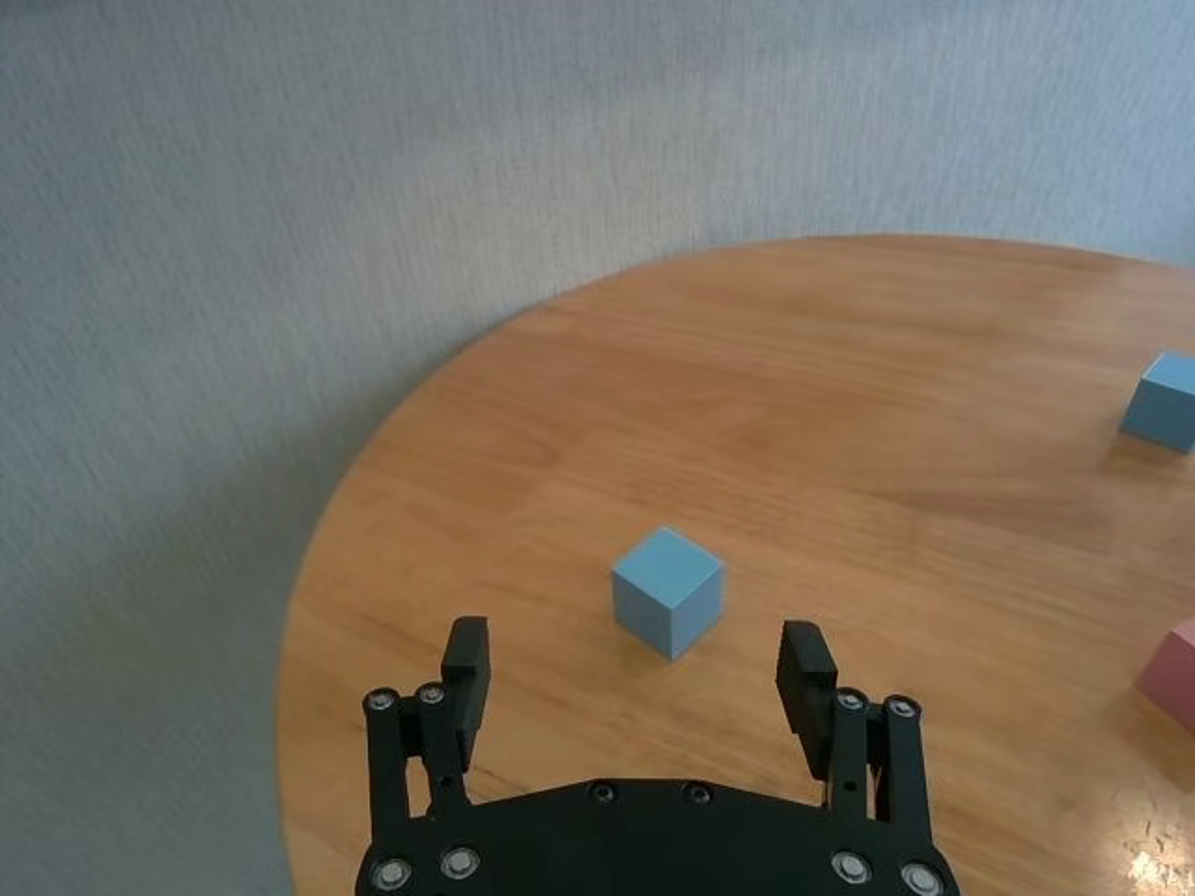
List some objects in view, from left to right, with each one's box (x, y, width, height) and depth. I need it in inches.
blue cube: [612, 528, 112, 131]; 10.2 in
blue cube: [1122, 351, 73, 103]; 13.2 in
pink cube: [1137, 618, 58, 114]; 9.3 in

